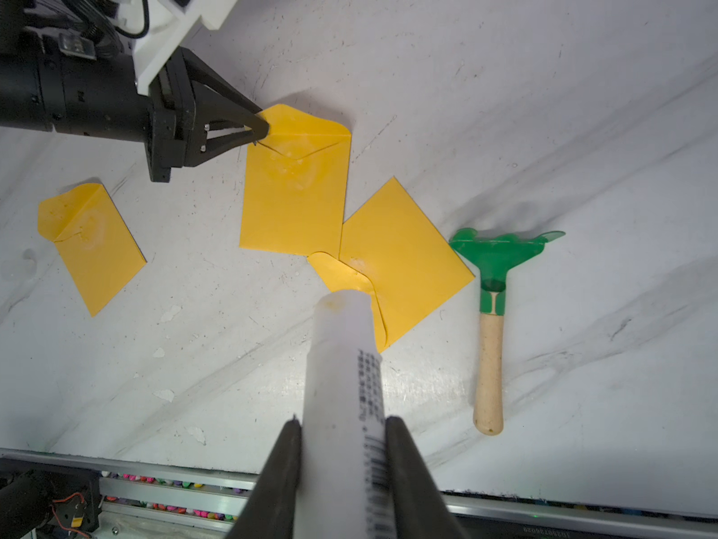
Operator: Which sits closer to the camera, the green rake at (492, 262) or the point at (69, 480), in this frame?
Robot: The green rake at (492, 262)
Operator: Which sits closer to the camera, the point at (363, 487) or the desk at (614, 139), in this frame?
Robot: The point at (363, 487)
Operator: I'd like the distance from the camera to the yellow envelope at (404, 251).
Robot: 27.8 centimeters
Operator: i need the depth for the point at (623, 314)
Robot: 24.8 centimeters
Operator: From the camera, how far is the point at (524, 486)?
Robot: 27.1 centimeters
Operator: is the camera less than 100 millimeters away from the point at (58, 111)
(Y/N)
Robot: N
